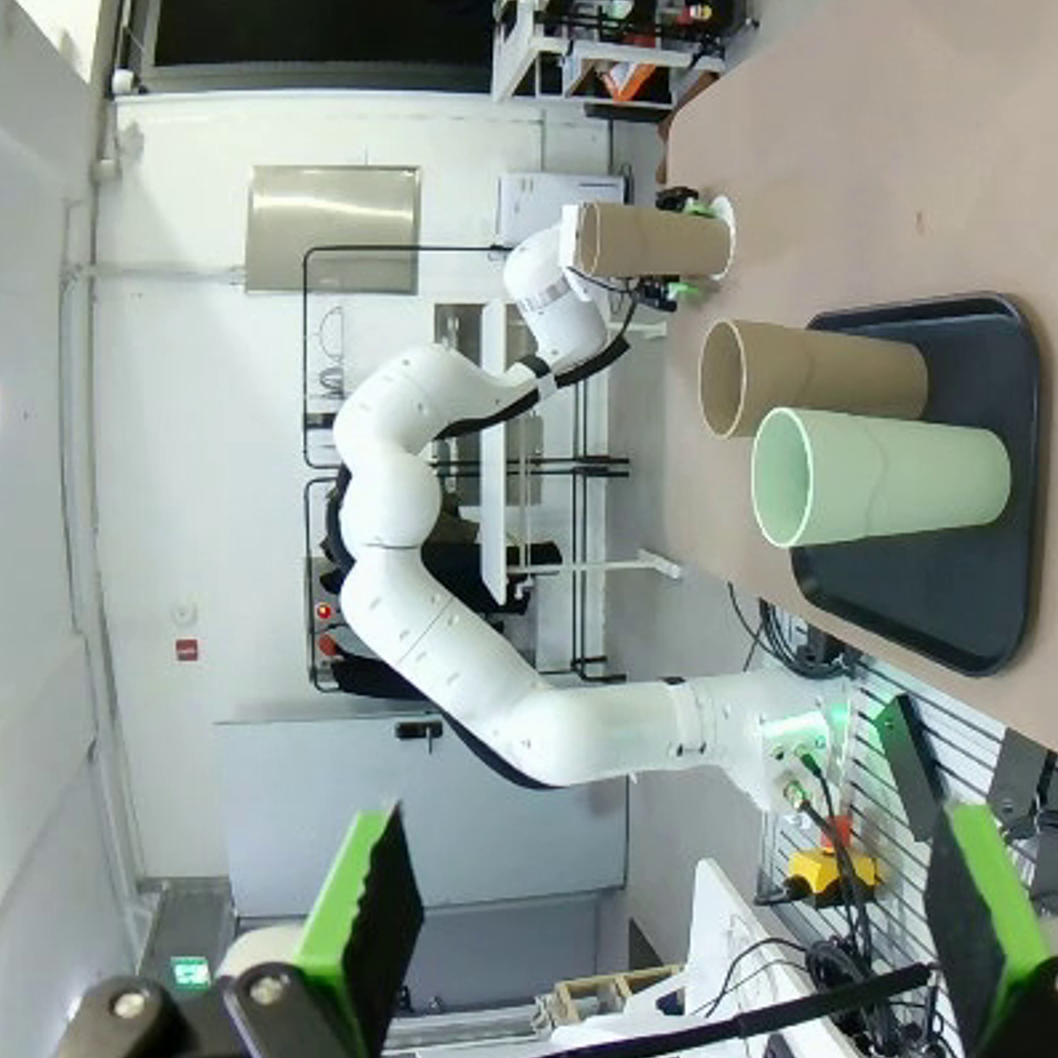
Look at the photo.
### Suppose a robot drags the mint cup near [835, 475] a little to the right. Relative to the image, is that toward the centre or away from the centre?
away from the centre

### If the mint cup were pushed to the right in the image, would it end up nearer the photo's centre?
no

